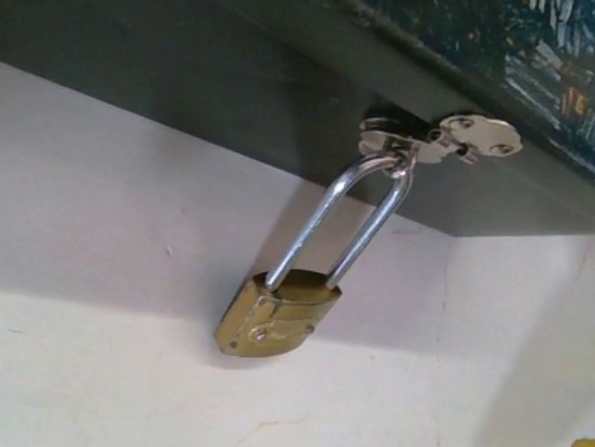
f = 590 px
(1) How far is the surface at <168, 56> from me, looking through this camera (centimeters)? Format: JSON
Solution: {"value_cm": 11.9}
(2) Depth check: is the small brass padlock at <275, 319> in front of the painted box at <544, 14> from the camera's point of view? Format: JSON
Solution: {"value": false}
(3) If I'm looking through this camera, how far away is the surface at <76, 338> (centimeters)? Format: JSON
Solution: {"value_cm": 14.3}
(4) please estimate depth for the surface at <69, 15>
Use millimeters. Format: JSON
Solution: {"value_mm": 108}
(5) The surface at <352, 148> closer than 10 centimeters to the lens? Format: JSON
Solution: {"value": false}
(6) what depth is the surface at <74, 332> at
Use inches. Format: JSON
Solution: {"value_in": 5.6}
